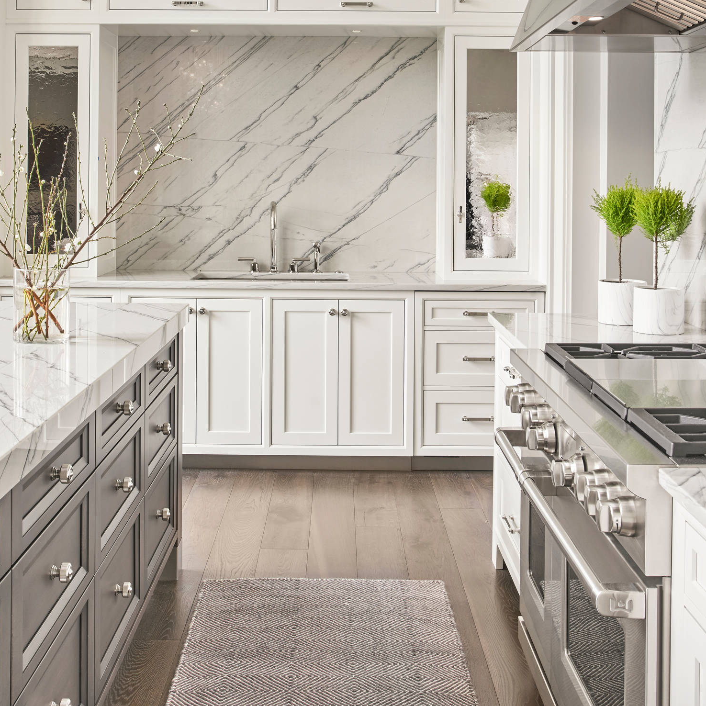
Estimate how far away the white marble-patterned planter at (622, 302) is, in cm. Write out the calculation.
Opposite edges: (597, 284), (647, 284)
Real size ≈ 15.0 cm
Size in the image = 647 - 597 = 50 px
Focal length ≈ 900 px
Distance = focal length * real size / size in the image = 900 * 15.0 / 50 = 270.0 cm
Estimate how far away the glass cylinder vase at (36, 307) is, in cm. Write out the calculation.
Opposite edges: (22, 269), (22, 341)
Real size ≈ 17.6 cm
Size in the image = 341 - 269 = 72 px
Distance = focal length * real size / size in the image = 900 * 17.6 / 72 = 220.0 cm
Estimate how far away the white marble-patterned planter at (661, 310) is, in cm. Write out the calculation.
Opposite edges: (633, 310), (684, 310)
Real size ≈ 14.5 cm
Size in the image = 684 - 633 = 51 px
Distance = focal length * real size / size in the image = 900 * 14.5 / 51 = 255.9 cm
